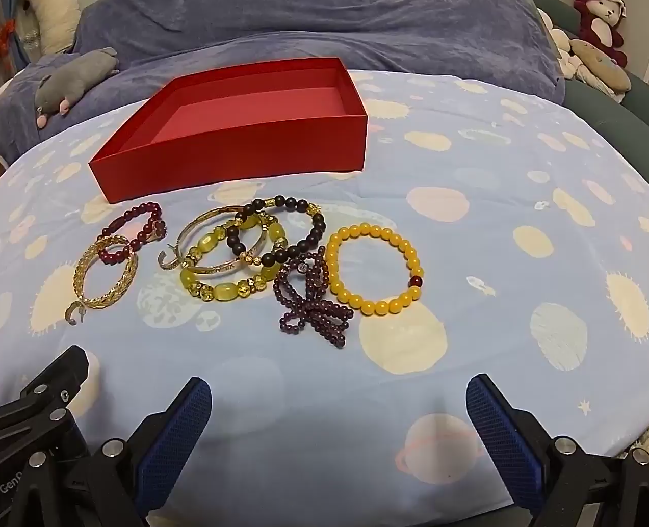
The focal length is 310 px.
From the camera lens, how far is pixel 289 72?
38.4 centimetres

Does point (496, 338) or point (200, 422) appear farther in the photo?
point (496, 338)

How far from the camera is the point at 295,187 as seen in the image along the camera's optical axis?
0.240 m

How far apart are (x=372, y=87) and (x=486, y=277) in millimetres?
354

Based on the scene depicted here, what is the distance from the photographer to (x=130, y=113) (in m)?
0.434

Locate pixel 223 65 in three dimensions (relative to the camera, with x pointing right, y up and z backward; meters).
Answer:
(-0.313, 0.615, -0.799)

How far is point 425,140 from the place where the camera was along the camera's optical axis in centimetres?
29.4

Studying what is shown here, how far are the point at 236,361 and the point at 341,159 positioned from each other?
0.172m

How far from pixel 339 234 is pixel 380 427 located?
11.9cm

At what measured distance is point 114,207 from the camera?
0.243 meters

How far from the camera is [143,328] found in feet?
0.532

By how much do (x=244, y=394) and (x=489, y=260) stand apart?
0.168 m

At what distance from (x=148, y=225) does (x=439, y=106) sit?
0.368 metres

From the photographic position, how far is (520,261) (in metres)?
0.187

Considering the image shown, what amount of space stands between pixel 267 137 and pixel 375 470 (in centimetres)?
22.4

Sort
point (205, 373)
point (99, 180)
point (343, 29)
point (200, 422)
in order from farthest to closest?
point (343, 29)
point (99, 180)
point (205, 373)
point (200, 422)

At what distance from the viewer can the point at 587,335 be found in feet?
0.481

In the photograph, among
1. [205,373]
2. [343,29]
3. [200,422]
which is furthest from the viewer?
[343,29]

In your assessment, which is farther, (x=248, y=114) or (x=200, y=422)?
(x=248, y=114)

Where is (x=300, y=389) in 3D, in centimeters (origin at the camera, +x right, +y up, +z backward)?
(-1.2, -5.9, -13.9)

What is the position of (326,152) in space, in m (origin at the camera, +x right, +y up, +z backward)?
(0.001, 0.087, -0.237)

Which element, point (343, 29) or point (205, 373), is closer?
point (205, 373)

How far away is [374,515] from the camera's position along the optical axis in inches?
3.93
